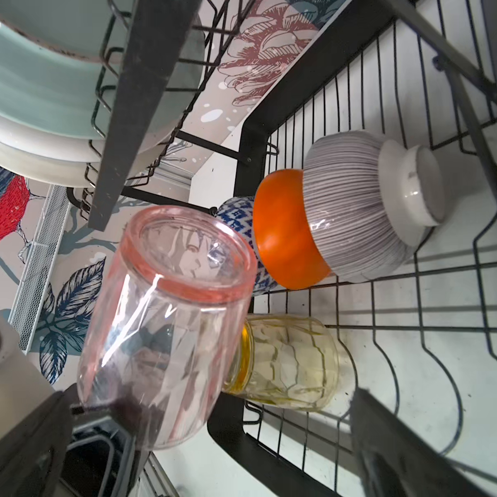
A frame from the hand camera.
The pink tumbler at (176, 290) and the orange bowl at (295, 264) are 16.1 centimeters apart.
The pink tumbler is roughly 6.5 centimeters across.
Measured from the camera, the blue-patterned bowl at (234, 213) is 30.5 centimeters away.
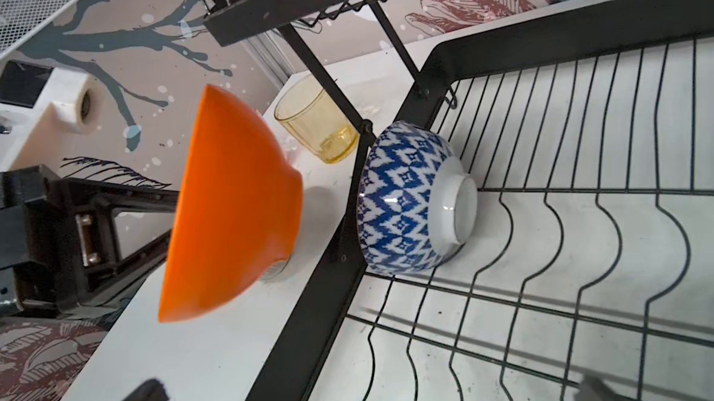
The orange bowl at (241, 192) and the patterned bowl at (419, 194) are 11.7 centimeters apart.
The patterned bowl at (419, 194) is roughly 8.8 centimeters across.
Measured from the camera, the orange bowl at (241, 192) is 21.4 centimeters away.
